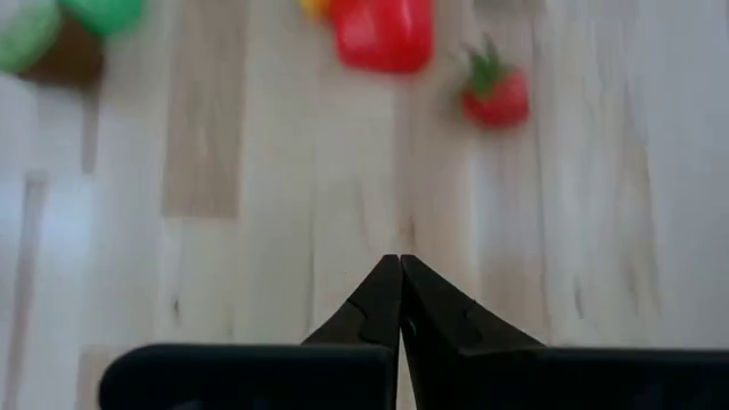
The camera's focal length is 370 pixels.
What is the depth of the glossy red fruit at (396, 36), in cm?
19.3
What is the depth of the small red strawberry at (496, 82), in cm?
18.5
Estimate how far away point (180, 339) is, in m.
0.204
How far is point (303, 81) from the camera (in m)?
0.212
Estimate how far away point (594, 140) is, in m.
0.194
